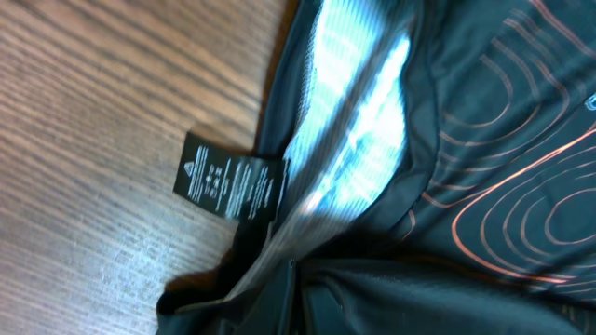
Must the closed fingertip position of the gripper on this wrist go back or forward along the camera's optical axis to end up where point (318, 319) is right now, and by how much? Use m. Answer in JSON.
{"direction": "back", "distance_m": 0.036}

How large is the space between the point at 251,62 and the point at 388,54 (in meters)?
0.060

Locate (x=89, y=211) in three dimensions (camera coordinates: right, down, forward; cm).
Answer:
(-9.3, 1.9, 13.3)

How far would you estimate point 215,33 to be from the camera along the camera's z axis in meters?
0.124

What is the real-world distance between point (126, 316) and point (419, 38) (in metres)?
0.194

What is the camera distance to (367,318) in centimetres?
16.8

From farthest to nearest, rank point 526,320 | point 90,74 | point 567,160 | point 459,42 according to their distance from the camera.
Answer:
1. point 526,320
2. point 567,160
3. point 459,42
4. point 90,74

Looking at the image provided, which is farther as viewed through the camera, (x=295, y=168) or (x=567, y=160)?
(x=567, y=160)

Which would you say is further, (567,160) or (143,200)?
(567,160)

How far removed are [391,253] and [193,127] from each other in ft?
0.408

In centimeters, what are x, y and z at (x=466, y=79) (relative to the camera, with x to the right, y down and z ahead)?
(8.1, -4.3, 14.7)

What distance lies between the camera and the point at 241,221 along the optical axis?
143 millimetres

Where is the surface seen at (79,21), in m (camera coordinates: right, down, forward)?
(-0.085, -0.057, 0.115)

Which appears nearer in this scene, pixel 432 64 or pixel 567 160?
pixel 432 64

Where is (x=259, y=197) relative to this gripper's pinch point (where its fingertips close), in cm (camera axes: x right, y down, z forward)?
(-1.8, -2.0, 4.6)

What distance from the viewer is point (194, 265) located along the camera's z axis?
0.147m

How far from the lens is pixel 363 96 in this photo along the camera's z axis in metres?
0.138

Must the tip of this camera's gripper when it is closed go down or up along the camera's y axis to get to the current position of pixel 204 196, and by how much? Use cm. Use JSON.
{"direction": "up", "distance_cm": 2.1}

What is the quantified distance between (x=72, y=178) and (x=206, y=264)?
70 mm

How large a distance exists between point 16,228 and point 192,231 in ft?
0.240

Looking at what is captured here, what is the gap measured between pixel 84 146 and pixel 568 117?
0.780 ft

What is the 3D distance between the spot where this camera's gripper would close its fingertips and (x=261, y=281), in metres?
0.062

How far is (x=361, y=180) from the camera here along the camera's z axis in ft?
0.495

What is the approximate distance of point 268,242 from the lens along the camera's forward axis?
0.148m

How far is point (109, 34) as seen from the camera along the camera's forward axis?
11.8 centimetres

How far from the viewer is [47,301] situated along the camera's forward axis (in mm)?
140

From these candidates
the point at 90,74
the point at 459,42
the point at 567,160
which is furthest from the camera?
the point at 567,160
